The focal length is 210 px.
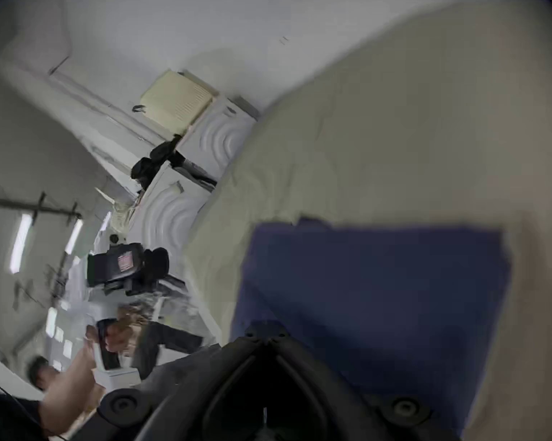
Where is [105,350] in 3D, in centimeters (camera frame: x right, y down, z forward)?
(-24.4, 18.4, 18.4)

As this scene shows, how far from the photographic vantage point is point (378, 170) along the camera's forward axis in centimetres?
18.7

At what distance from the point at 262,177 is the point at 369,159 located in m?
0.301

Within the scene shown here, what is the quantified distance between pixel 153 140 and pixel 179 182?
1.137 m

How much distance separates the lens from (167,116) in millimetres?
1217

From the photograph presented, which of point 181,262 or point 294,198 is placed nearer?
point 294,198

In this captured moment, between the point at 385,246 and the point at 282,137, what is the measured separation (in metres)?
0.465

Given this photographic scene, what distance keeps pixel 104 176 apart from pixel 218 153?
4.575 m

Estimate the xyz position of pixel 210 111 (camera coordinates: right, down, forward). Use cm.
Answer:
(-43.1, -73.8, 121.7)

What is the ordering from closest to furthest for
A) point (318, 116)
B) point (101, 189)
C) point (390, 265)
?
point (390, 265)
point (318, 116)
point (101, 189)

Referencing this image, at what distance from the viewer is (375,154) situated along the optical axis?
0.202m

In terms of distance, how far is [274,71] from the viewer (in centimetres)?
106.8

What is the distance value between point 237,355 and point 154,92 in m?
1.681

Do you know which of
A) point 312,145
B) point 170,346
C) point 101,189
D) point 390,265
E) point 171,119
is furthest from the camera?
point 101,189

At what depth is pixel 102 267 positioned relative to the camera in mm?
178

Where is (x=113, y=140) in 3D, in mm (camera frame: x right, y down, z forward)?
(-1639, -853, 1558)

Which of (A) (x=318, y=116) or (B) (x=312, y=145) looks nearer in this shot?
(B) (x=312, y=145)

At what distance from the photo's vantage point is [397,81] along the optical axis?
23.3 cm

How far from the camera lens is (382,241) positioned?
5.79 inches

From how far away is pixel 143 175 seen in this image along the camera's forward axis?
104.3 centimetres

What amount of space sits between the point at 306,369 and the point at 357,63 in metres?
0.632

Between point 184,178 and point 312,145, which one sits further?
point 184,178

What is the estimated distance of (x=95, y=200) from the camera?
3697 millimetres
